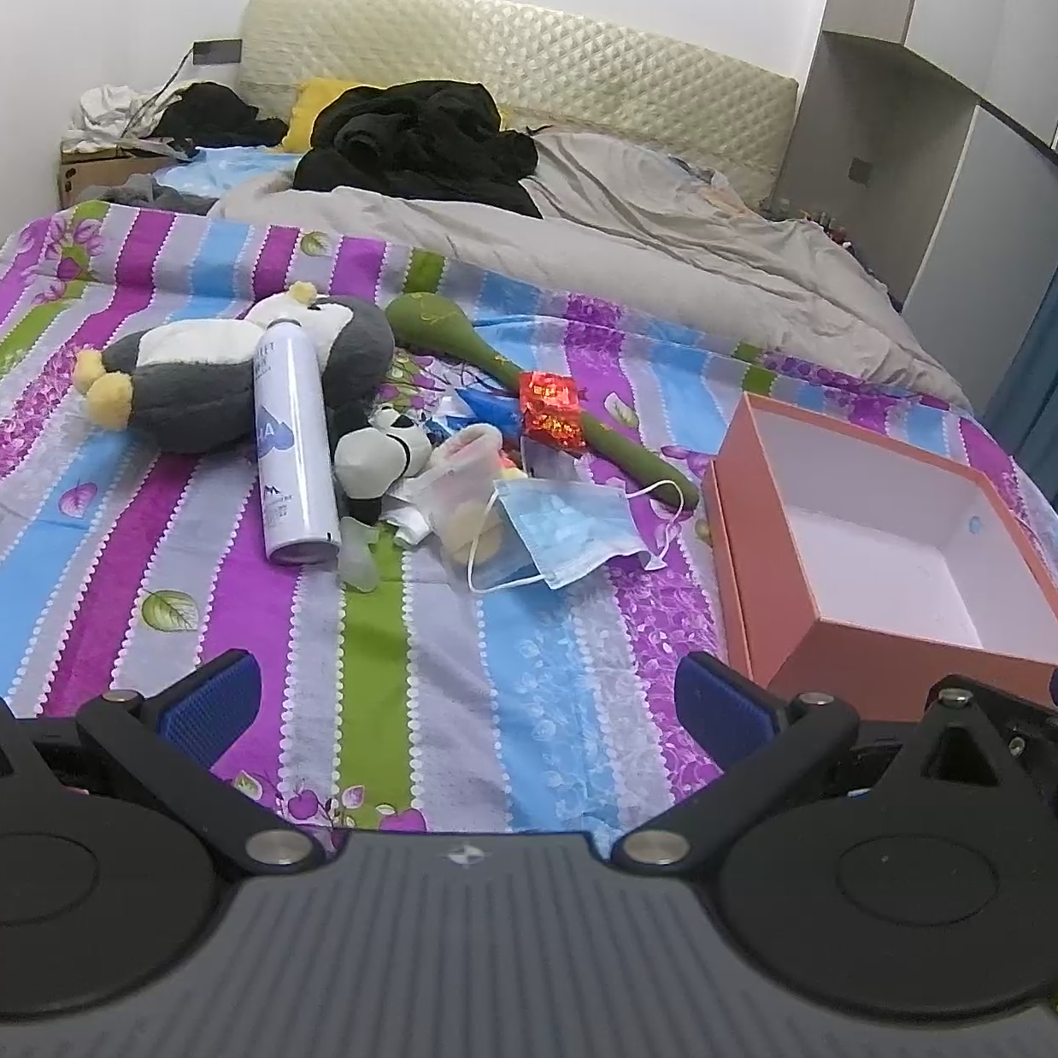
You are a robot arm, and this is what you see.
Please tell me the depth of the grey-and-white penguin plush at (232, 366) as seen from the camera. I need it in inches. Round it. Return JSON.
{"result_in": 21}

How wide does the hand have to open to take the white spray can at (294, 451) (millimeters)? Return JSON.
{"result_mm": 58}

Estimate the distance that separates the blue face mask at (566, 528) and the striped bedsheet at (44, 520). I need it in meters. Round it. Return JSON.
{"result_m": 0.45}

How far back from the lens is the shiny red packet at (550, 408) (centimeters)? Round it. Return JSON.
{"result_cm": 58}

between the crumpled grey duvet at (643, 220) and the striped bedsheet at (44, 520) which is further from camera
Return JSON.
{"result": "crumpled grey duvet"}

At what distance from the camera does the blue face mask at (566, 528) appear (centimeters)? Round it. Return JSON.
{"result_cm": 50}

